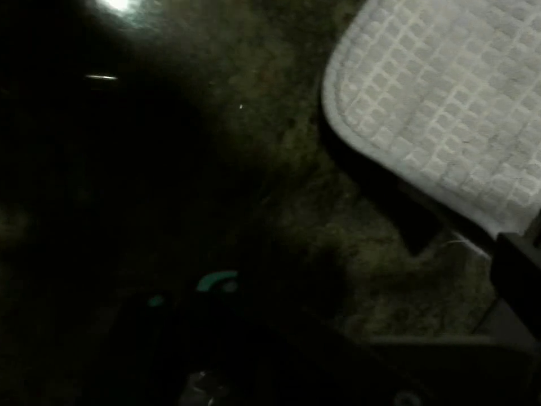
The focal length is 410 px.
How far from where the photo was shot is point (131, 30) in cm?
24.3

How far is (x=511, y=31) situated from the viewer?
0.278 m

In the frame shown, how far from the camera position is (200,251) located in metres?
0.287

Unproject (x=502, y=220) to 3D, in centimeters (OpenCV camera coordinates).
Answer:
(14.7, 1.1, 25.2)

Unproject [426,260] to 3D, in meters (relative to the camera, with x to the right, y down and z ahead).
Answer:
(0.140, 0.052, 0.361)

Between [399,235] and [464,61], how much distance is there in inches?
5.65

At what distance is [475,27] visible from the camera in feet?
0.930

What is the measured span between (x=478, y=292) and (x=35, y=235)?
37.7 cm

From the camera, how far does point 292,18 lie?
0.896 feet

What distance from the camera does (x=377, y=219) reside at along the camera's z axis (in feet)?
1.091

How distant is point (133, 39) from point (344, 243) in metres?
0.204

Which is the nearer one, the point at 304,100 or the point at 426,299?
the point at 304,100

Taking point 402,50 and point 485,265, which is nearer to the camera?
point 402,50

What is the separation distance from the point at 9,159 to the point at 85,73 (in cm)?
6.2

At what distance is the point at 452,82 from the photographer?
28.4 cm

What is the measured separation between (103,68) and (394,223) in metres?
0.239

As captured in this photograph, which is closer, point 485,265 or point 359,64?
point 359,64

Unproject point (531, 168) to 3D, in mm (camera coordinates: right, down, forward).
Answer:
(173, -23, 264)

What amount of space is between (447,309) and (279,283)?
0.592ft

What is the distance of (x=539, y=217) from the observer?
406mm

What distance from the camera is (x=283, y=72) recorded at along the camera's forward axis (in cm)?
27.9
